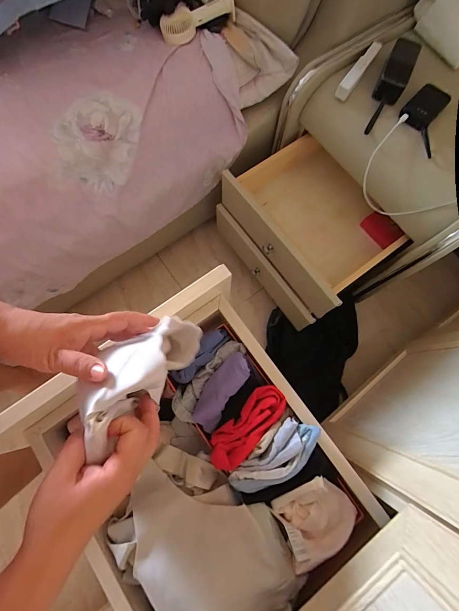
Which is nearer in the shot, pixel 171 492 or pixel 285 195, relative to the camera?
pixel 171 492

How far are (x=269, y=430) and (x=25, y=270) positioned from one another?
0.608m

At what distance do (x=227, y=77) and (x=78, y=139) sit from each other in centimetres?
35.0

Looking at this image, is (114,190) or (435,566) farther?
(114,190)

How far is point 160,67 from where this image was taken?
623 mm

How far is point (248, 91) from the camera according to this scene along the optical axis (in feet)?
2.266

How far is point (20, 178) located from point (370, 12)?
2.698ft

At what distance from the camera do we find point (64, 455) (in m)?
0.278

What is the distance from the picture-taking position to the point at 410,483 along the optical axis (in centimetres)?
42.2

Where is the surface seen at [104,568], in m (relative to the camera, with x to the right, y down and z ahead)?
(-0.169, 0.353, 0.428)

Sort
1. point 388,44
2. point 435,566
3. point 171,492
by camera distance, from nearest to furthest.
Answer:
1. point 435,566
2. point 171,492
3. point 388,44

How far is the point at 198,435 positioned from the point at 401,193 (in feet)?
2.024

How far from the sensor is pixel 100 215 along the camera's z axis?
685 mm

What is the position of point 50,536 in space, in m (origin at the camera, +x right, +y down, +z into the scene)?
(-0.141, 0.181, 0.248)

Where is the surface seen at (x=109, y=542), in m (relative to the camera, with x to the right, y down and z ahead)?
(-0.166, 0.326, 0.438)

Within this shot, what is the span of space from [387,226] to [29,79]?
35.75 inches

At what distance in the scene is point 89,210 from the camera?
670mm

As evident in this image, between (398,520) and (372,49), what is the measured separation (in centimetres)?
84.6

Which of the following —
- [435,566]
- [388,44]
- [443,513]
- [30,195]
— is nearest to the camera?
[435,566]

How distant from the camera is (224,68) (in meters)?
0.653

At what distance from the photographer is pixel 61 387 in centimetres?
42.4

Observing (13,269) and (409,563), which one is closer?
(409,563)

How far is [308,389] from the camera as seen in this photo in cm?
87.5
